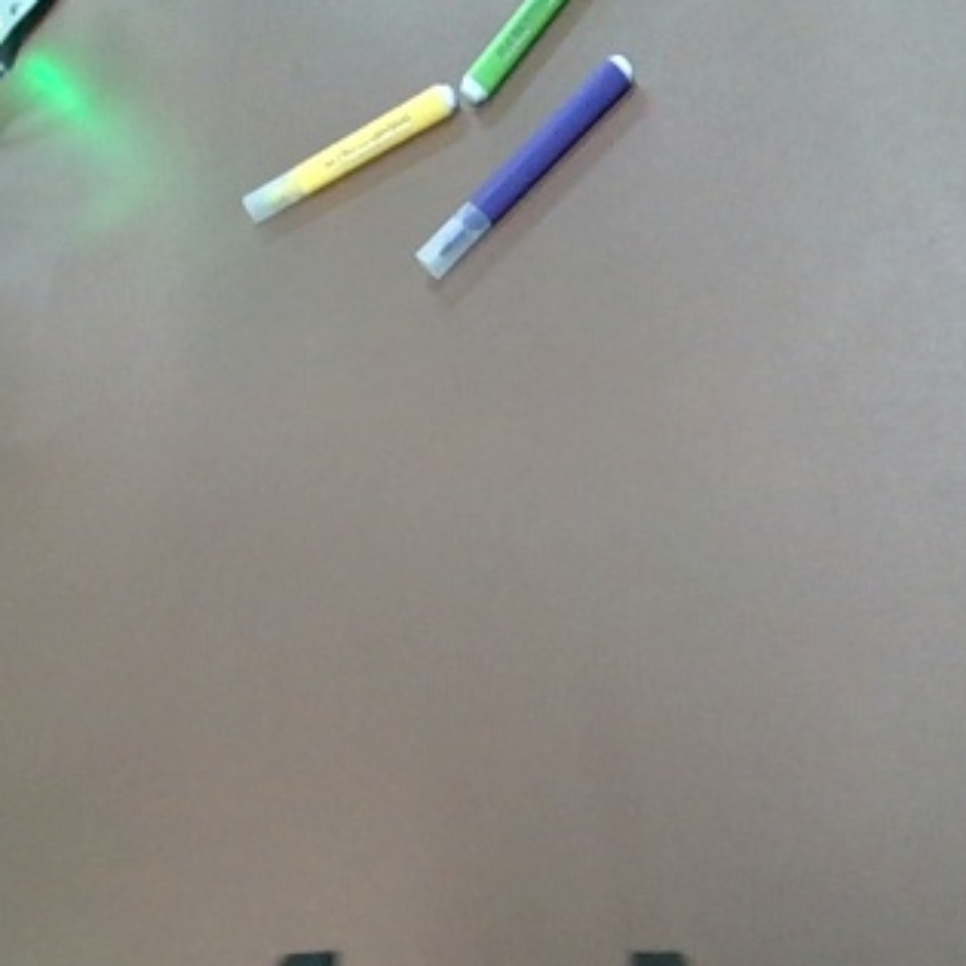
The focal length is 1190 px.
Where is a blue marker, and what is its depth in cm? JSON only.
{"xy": [608, 84], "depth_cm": 53.6}
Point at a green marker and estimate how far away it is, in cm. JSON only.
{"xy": [495, 65], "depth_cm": 59.1}
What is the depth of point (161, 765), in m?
0.472
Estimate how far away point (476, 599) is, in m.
0.435
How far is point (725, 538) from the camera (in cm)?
39.4
